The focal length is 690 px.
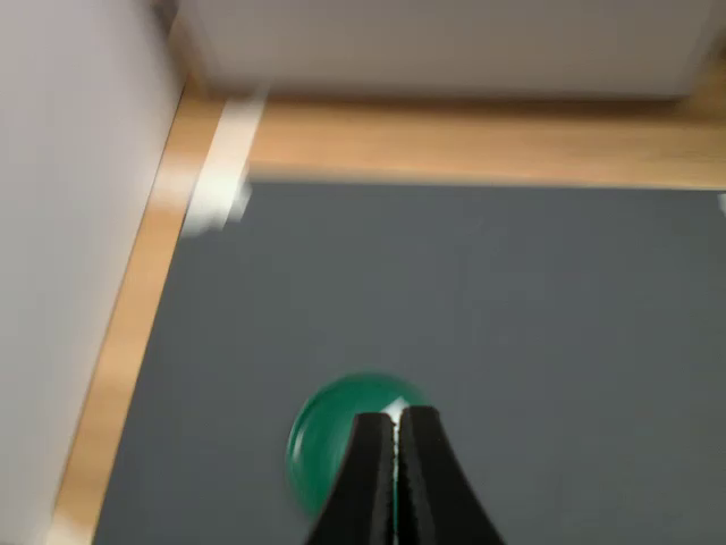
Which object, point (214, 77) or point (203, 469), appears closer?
point (203, 469)

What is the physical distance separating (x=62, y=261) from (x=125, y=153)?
102 millimetres

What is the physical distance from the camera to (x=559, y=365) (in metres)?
0.406

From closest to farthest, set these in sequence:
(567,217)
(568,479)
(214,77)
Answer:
(568,479) < (567,217) < (214,77)

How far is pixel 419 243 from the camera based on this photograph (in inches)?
17.92

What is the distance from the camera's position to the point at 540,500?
37.3cm

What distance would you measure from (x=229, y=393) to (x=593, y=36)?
33.7cm

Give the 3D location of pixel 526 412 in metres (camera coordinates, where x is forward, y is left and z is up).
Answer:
(0.396, -0.093, -0.079)

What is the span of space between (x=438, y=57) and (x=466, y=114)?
0.153 feet

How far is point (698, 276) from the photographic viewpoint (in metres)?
0.424

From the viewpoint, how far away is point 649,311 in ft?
1.364

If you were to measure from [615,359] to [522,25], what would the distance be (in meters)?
0.232

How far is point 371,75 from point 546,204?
17.4cm

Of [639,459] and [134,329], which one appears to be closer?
[639,459]

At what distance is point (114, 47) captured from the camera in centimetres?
46.8

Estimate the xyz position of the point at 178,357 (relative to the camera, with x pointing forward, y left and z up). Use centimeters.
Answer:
(44.3, 11.9, -5.3)

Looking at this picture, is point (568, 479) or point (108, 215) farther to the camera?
point (108, 215)

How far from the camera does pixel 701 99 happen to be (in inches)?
19.79

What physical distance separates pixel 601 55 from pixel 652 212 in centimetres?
11.9

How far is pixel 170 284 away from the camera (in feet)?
1.550

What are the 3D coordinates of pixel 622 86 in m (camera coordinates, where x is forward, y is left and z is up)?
(0.503, -0.186, 0.135)

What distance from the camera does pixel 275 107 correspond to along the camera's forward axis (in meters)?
0.547

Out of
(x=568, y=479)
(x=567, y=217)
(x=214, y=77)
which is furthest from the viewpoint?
(x=214, y=77)
